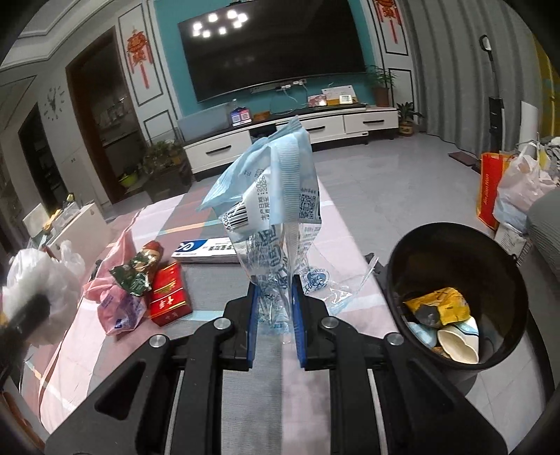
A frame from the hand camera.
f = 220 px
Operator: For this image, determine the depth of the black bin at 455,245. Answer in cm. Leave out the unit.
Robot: 26.0
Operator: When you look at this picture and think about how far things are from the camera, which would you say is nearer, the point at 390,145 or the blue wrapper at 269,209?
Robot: blue wrapper at 269,209
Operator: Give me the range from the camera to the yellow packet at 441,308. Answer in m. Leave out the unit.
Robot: 0.230
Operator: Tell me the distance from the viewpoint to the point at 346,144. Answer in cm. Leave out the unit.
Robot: 206.3
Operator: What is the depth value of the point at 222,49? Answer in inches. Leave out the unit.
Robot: 61.9
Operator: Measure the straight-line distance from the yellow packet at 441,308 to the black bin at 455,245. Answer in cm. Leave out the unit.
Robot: 10.7
